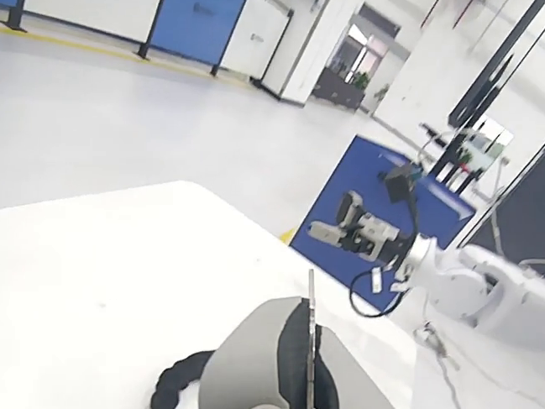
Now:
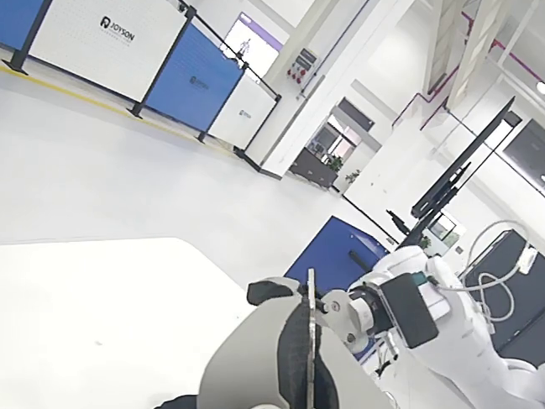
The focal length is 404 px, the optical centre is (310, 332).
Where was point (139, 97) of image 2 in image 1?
[144, 37]
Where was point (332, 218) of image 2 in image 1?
[357, 138]
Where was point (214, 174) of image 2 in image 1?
[231, 109]
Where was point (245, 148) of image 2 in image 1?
[262, 76]
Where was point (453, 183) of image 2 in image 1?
[494, 83]
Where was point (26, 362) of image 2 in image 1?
[20, 333]
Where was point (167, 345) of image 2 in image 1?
[179, 298]
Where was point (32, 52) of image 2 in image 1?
[27, 7]
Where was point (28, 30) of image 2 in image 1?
out of view
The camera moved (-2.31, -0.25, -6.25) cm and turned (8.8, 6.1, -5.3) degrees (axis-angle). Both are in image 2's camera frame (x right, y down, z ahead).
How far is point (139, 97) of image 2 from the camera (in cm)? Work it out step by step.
Same point in image 1: (144, 37)
Lens distortion: too large to triangulate
Depth by eye ≈ 401.6 cm
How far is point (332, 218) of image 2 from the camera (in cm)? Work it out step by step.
Same point in image 1: (357, 138)
Lens distortion: small
With the camera's turn undone = (357, 138) rotated by (-8.8, -6.1, 5.3) degrees = (326, 214)
Shift in x = 326 - 332 = -6 px, too small to triangulate
Depth by eye ≈ 134.3 cm
